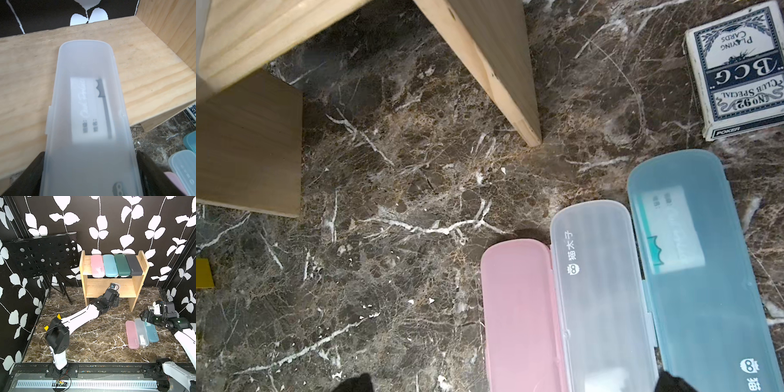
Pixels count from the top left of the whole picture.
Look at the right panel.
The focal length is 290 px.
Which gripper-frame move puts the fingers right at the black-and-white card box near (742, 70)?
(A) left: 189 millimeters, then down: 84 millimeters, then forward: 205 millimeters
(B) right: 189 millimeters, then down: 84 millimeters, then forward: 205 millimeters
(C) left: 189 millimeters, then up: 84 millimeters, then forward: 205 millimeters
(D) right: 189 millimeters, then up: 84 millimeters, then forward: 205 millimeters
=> D
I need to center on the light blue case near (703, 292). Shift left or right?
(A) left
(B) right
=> B
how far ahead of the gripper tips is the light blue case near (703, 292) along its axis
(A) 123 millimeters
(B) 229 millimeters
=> A
